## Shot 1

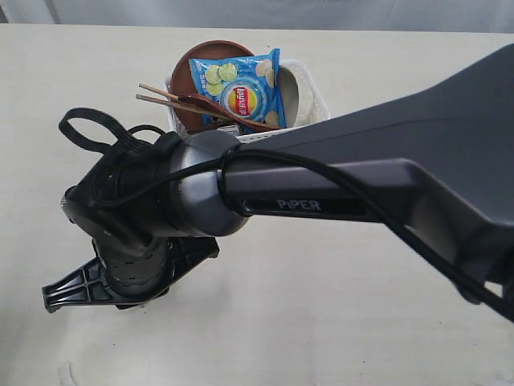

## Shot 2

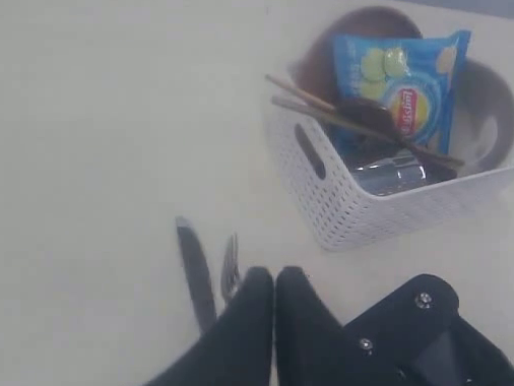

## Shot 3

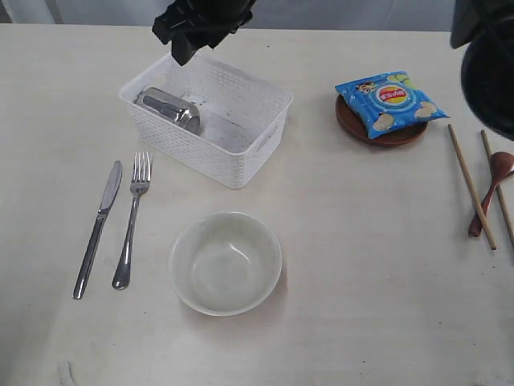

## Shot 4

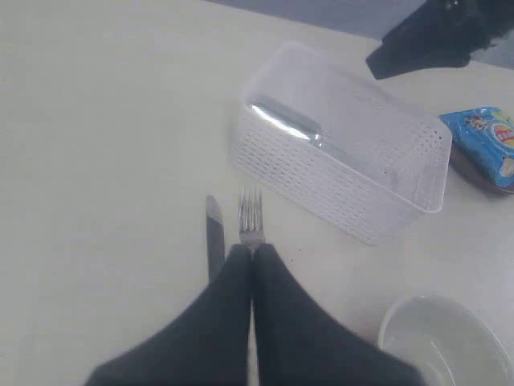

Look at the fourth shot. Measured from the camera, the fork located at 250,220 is 41.1cm away.
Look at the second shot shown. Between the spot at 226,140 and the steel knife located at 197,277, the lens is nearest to the steel knife located at 197,277.
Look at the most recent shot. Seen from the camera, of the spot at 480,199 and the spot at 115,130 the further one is the spot at 480,199.
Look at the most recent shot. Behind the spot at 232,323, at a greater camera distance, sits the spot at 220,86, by 45.0cm.
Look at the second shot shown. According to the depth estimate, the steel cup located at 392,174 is 41.6cm from the camera.
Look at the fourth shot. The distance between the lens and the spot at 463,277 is 46.6cm.
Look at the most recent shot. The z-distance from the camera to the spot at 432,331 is 39.3cm.
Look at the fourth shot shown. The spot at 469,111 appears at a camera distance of 65.9cm.
